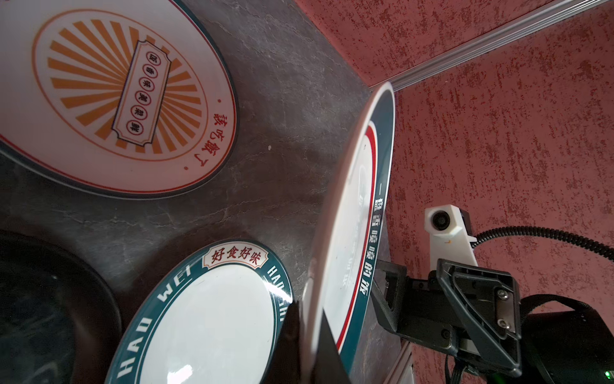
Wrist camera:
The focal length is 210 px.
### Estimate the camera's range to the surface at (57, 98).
around 0.140 meters

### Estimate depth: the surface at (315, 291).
around 0.070 meters

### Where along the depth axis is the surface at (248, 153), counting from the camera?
around 0.266 meters

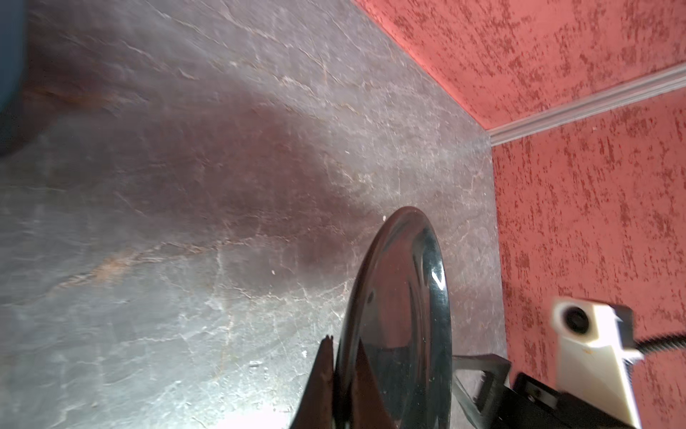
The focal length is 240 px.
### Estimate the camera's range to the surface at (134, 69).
around 0.170 meters

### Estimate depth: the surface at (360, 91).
around 0.330 meters

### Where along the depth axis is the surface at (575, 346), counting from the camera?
around 0.196 meters

